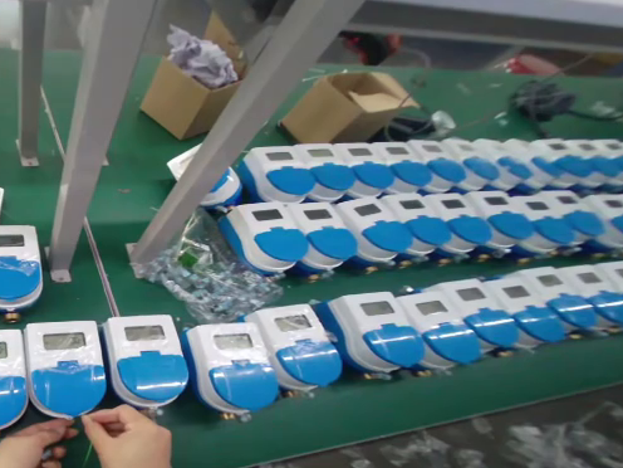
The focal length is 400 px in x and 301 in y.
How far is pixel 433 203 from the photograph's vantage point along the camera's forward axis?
3.206ft

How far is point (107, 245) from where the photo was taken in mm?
634

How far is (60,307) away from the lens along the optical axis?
518mm

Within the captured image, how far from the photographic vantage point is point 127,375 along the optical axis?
1.361 feet

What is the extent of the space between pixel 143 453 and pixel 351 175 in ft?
2.470

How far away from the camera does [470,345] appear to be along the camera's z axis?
29.84 inches

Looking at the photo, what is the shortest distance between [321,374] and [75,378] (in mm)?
324

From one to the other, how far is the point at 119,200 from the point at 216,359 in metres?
0.441

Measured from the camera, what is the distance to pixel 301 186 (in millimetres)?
841

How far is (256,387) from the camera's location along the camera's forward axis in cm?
49.8

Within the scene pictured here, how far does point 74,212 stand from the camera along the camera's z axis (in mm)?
639

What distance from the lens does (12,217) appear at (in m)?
0.570

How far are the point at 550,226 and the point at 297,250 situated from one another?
0.584 meters

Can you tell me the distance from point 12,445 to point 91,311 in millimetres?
299

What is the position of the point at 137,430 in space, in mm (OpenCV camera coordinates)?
(-136, 240, 328)

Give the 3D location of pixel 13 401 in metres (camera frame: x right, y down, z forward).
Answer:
(-0.277, 0.225, 0.316)

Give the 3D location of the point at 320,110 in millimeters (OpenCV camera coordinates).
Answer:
(1, -333, 1044)

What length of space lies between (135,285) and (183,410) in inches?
10.40
